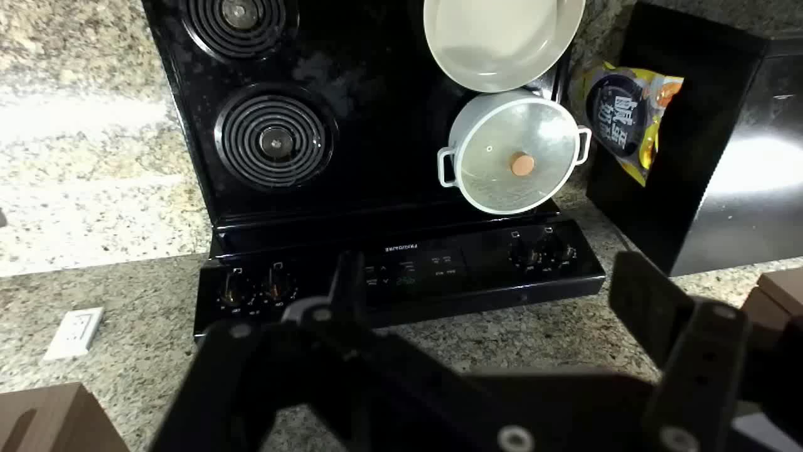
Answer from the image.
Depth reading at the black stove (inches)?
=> 32.7 in
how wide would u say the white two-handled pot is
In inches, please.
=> 9.5 in
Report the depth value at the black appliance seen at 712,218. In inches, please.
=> 33.4 in
